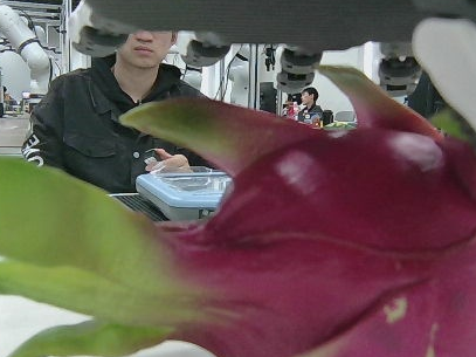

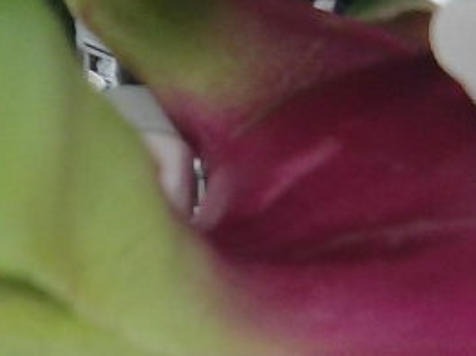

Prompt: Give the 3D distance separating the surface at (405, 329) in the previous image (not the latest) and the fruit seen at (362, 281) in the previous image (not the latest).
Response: about 1.4 cm

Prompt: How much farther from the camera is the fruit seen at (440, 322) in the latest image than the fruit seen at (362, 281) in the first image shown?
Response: 4.1 cm

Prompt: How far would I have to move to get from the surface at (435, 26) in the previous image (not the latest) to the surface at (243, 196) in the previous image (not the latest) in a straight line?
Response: about 5.8 cm

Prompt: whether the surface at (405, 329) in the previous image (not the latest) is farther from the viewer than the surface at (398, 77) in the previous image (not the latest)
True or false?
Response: false

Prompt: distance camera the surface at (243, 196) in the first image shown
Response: about 12.6 cm

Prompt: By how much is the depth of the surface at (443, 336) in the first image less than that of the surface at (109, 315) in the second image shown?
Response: 3.7 cm

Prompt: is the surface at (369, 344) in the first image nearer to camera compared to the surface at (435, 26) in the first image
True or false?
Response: false

